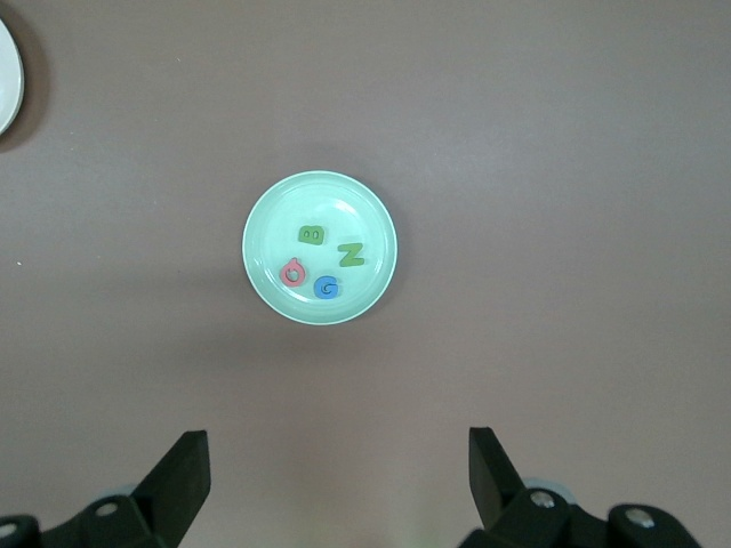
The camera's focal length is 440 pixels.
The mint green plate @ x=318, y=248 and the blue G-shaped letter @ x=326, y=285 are 5.1 cm apart.
